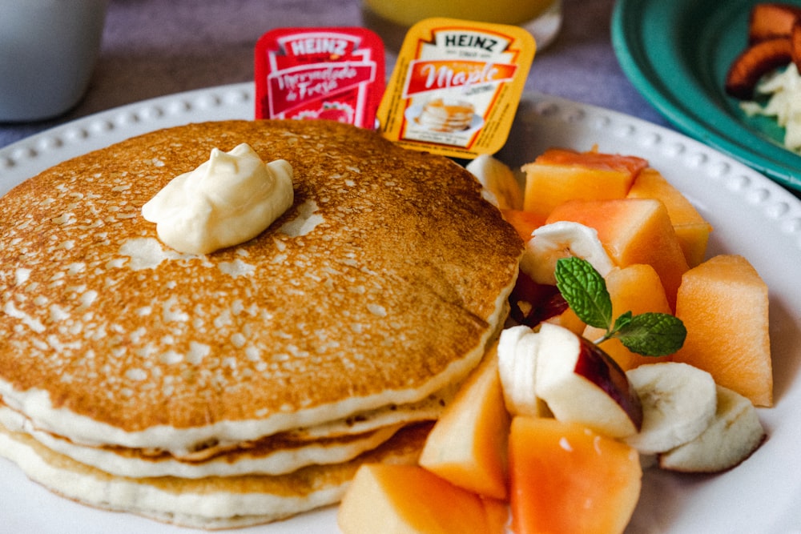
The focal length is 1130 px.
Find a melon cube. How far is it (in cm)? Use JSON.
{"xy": [473, 435], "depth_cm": 28.1}
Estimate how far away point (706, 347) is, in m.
0.313
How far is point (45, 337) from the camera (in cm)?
29.5
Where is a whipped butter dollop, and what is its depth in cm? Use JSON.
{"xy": [220, 201], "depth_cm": 30.6}
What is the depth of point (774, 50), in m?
0.455
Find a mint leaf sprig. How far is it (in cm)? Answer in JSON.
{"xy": [625, 324], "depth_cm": 29.7}
